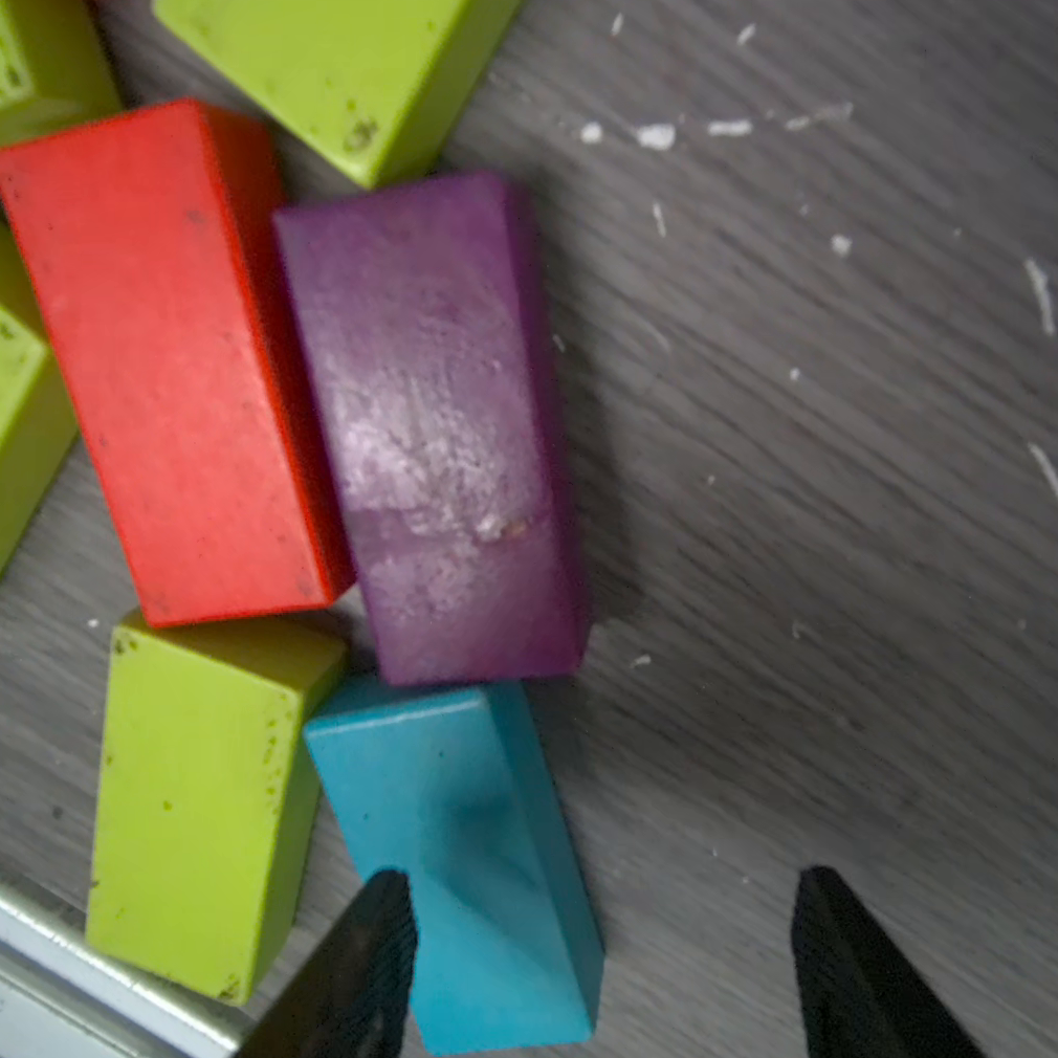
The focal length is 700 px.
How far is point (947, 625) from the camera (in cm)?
9.9
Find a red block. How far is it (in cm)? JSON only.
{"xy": [168, 356], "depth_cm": 8.8}
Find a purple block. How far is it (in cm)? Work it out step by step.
Location: (442, 433)
Opposite edges: (330, 461), (555, 415)
Span in the image = √((555 − 330)² + (461 − 415)²) = 230 px
Physical span ≈ 2.9 cm
Distance = focal length × physical span / span in the image = 700 × 2.9 / 230 = 8.8 cm
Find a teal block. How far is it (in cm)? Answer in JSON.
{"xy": [457, 846], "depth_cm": 10.4}
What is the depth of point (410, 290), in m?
0.082
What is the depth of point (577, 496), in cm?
10.2
